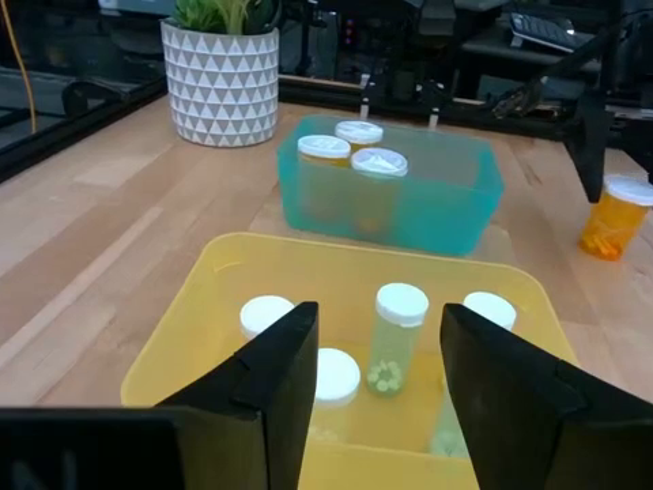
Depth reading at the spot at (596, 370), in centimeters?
28.0 centimeters
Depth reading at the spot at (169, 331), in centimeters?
20.6 centimeters
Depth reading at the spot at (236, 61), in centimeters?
48.3 centimeters
